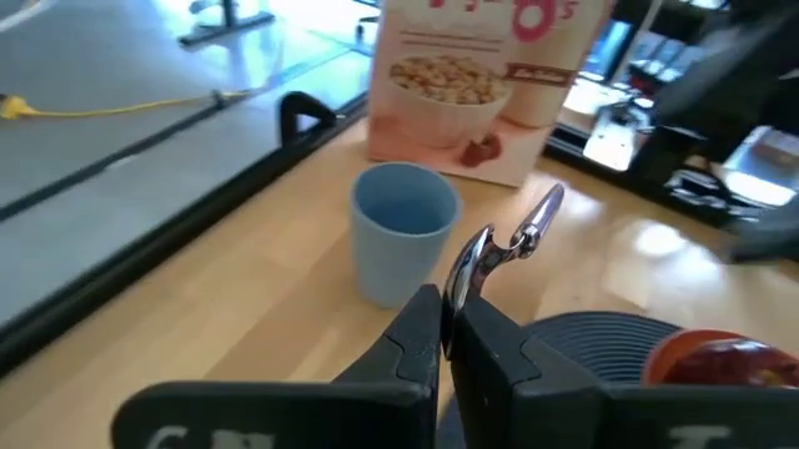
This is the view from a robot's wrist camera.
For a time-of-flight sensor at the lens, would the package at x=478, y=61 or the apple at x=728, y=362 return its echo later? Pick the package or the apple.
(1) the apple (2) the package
(2) the package
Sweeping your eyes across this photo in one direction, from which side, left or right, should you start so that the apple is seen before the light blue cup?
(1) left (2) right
(2) right
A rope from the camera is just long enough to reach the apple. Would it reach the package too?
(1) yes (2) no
(2) no
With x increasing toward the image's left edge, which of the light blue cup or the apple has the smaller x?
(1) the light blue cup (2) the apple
(2) the apple
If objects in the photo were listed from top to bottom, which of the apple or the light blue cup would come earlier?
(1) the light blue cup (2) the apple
(1) the light blue cup
